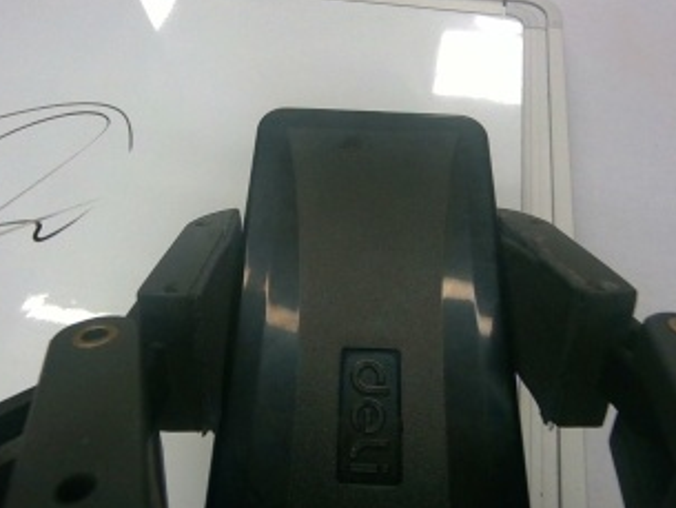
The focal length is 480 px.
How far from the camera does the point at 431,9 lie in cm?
23.4

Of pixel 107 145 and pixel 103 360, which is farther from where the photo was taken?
pixel 107 145

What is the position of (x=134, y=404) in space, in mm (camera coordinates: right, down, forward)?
(-23, 17, 55)

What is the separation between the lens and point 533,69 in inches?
8.14

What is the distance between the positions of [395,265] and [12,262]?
0.146m

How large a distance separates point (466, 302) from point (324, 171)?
0.037 meters

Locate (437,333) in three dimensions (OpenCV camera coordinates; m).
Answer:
(0.017, 0.013, 0.081)

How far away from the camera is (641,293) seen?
16.3 centimetres

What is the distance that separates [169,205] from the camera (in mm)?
176

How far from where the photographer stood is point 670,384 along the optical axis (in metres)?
0.060

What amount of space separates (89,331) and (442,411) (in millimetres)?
53

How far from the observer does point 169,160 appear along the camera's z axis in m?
0.187

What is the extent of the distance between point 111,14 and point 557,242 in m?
0.243

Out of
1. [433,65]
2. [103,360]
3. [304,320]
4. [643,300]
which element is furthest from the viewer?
[433,65]

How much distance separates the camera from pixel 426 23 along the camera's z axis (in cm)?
22.9

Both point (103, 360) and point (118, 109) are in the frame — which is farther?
point (118, 109)

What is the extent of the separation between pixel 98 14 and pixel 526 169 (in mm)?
216

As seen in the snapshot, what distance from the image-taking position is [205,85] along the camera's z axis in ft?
0.684

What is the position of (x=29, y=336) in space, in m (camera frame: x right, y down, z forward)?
(-0.098, 0.026, 0.151)

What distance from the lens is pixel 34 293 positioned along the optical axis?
15.8cm

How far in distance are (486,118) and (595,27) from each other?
0.091m

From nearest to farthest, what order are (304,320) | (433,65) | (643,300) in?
(304,320), (643,300), (433,65)

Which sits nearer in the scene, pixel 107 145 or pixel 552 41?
pixel 107 145
